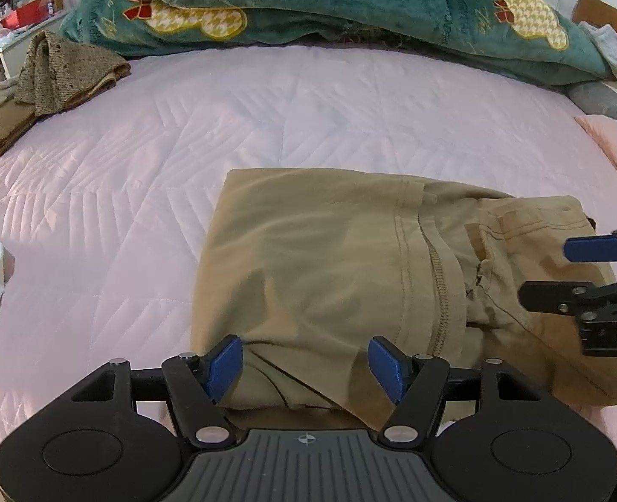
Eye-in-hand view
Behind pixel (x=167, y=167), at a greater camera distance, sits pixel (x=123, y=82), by 16.2cm.
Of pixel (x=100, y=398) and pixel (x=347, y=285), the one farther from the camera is pixel (x=347, y=285).
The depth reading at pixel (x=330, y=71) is 49.9cm.
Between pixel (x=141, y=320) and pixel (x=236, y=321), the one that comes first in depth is pixel (x=236, y=321).
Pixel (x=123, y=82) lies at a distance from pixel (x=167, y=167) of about 35.1cm.
